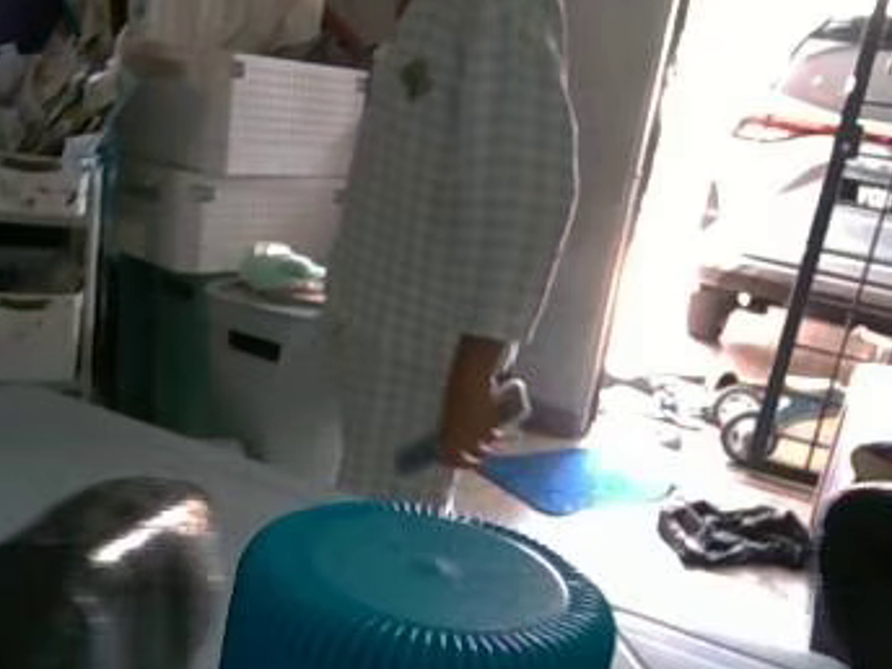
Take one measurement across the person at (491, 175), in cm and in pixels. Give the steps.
Physical span ≈ 24.2 cm
Edge pixels: (354, 160), (578, 186)
Span in the image = sqrt((578 - 354)^2 + (186 - 160)^2) = 226 px
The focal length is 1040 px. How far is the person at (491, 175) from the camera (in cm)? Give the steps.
Distance = focal length * physical span / span in the image = 1040 * 24.2 / 226 = 111.4 cm
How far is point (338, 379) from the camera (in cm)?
117.2
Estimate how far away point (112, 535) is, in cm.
8.1
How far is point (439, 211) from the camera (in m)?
1.05
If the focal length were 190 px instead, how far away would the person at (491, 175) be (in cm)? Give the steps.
Distance = focal length * physical span / span in the image = 190 * 24.2 / 226 = 20.3 cm
